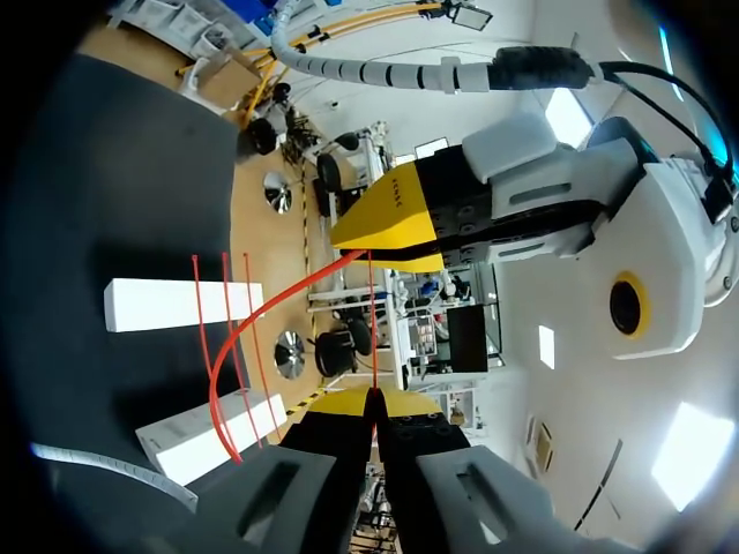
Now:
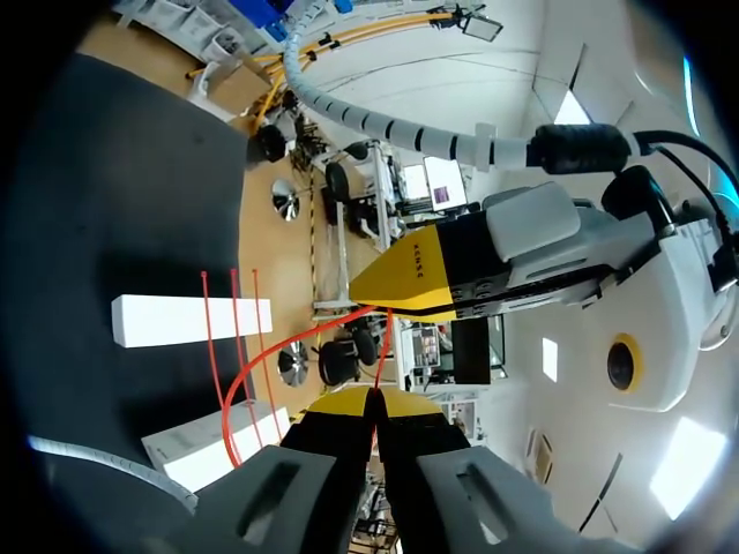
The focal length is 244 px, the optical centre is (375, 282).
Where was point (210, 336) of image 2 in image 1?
[201, 320]
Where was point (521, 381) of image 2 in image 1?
[518, 369]
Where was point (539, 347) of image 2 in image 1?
[536, 335]
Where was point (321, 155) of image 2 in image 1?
[312, 147]
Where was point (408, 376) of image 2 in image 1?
[405, 366]
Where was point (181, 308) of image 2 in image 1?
[172, 292]
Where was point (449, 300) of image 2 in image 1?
[432, 234]
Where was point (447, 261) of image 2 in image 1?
[422, 192]
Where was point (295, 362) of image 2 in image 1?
[291, 355]
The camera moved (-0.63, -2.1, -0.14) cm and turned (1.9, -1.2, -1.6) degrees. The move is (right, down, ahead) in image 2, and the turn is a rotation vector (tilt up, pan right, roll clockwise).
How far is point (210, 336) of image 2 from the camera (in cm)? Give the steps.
Match in image 1: (201, 320)
Lens distortion: too large to triangulate
Estimated depth ≈ 28.5 cm
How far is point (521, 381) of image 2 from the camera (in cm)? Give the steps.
Match in image 1: (518, 369)
Lens distortion: too large to triangulate
Estimated depth ≈ 395.4 cm
